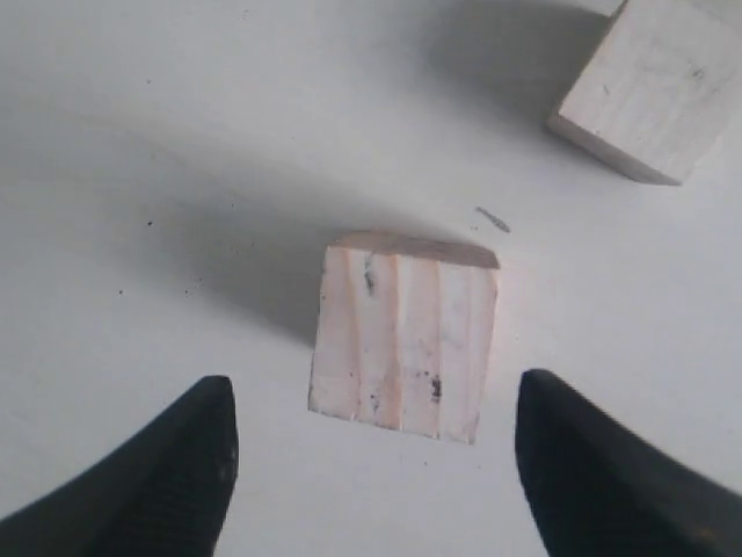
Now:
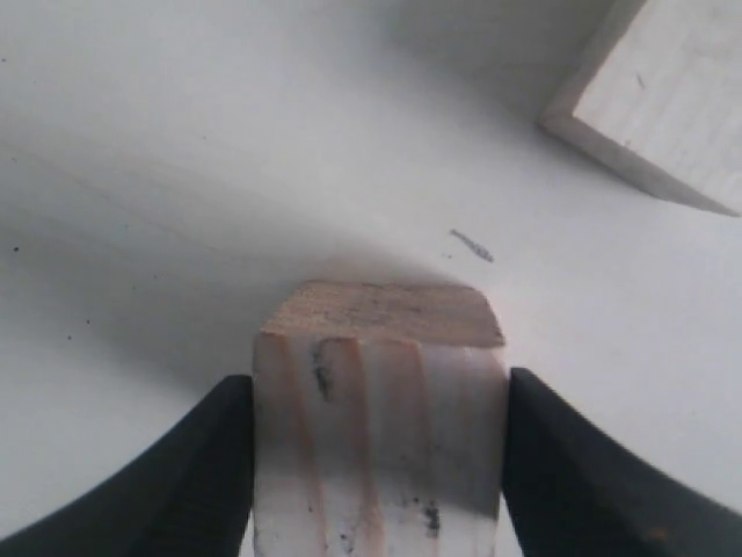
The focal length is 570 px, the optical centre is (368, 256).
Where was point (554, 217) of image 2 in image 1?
[557, 197]
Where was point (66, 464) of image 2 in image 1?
[177, 390]
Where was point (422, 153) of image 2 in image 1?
[455, 149]
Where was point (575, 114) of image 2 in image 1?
[561, 113]
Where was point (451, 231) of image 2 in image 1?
[477, 208]
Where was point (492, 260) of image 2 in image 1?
[509, 231]
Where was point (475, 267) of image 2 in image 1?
[496, 236]
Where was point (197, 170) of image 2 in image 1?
[286, 162]
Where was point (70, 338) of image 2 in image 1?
[185, 290]
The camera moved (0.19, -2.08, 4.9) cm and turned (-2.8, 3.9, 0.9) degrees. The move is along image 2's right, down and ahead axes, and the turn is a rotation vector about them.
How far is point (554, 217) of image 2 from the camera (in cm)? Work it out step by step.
Match in image 1: (557, 197)
Lens distortion: small
Corrected for the turn = (557, 197) rotated by (2.8, -3.9, -0.9) degrees = (515, 168)
Disparity in y = 168 − 217 = -49 px
Pixels from centre = 168 − 256 = -88 px
Depth = (focal length × move down − pixels from centre × move ahead) ÷ disparity = (570 × (-2.08) − (-88) × 4.9) ÷ (-49) = (-1185.6 − (-431.2)) ÷ (-49) = -754.4 ÷ (-49) = 15.4 cm
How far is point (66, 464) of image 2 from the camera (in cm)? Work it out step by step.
Match in image 1: (177, 390)
Lens distortion: small
Corrected for the turn = (177, 390) rotated by (2.8, -3.9, -0.9) degrees = (137, 367)
Disparity in y = 367 − 464 = -97 px
Pixels from centre = 367 − 256 = 111 px
Depth = (focal length × move down − pixels from centre × move ahead) ÷ disparity = (570 × (-2.08) − 111 × 4.9) ÷ (-97) = (-1185.6 − 543.9) ÷ (-97) = -1729.5 ÷ (-97) = 17.8 cm
